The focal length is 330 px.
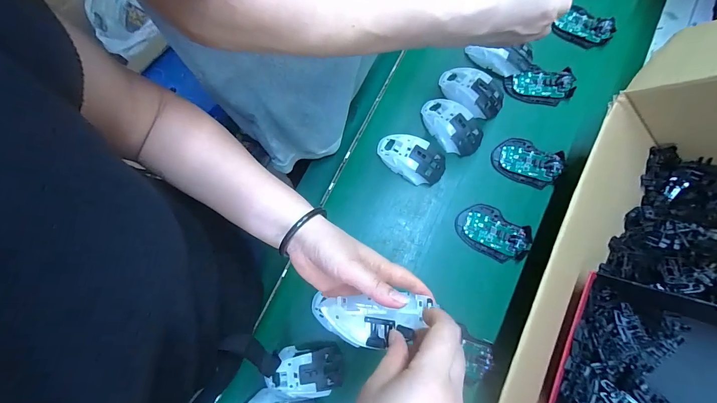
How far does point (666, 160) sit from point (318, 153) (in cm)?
52.7

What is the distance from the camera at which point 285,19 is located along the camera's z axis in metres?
0.243

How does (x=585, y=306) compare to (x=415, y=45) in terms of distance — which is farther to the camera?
(x=585, y=306)

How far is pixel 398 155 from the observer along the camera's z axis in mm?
532

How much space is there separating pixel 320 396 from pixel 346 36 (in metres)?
0.457

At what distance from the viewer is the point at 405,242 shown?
1.725ft

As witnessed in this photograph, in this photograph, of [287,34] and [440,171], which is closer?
[287,34]

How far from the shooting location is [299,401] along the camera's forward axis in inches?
17.85

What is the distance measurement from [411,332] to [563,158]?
43.9cm

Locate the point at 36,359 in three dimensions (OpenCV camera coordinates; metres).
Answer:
(-0.179, 0.088, 0.181)

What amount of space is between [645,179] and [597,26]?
0.303 metres

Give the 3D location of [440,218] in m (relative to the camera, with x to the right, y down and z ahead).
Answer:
(0.135, 0.027, 0.532)

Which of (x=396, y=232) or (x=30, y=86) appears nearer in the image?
(x=30, y=86)

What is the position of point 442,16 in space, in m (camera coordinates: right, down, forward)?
(0.074, -0.163, 0.287)

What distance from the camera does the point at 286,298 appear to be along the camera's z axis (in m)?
0.523

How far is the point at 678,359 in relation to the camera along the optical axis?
37.9cm

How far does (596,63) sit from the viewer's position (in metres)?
0.588

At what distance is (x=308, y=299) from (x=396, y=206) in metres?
0.207

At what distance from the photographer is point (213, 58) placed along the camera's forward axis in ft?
1.135

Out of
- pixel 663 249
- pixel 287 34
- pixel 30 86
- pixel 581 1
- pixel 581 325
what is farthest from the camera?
pixel 581 1

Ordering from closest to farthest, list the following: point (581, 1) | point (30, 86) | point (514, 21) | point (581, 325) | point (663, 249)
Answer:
point (30, 86)
point (514, 21)
point (581, 325)
point (663, 249)
point (581, 1)

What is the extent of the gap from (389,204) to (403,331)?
0.966 feet

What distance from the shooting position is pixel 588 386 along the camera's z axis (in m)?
0.386
